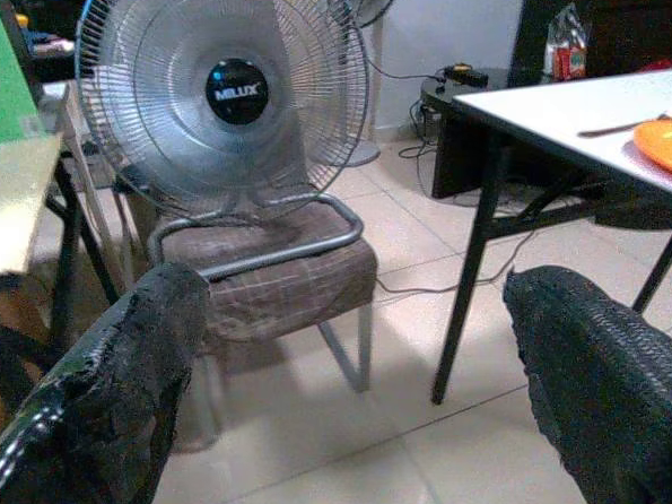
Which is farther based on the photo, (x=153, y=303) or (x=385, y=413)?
(x=385, y=413)

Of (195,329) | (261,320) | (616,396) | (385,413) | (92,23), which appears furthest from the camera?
(385,413)

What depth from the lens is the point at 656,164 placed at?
0.451m

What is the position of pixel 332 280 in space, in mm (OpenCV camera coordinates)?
(-7, 51, 803)

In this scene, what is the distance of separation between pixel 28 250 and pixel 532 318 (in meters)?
0.414

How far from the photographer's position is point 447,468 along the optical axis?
34.44 inches

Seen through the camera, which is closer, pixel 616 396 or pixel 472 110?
pixel 616 396

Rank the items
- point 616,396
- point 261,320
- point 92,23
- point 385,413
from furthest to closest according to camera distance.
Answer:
point 385,413 > point 261,320 > point 92,23 > point 616,396

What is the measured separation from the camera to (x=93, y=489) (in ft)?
0.199

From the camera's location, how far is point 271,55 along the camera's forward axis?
26.39 inches

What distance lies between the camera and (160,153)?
68.5cm

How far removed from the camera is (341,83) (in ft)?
2.397

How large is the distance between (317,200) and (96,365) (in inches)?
35.11

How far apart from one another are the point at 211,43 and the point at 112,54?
136mm

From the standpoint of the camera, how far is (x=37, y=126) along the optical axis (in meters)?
0.568

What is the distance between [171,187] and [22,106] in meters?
0.222

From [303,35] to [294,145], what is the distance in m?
0.167

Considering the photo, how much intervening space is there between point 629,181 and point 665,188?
0.034 meters

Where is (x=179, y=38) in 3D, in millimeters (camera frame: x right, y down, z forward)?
(-219, -296, 627)

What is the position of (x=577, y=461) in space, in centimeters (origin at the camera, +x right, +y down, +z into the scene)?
(4.0, 3.5, 7.6)

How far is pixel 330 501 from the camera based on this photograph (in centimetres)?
82.8

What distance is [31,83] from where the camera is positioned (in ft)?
1.857

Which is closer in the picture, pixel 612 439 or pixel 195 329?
pixel 612 439
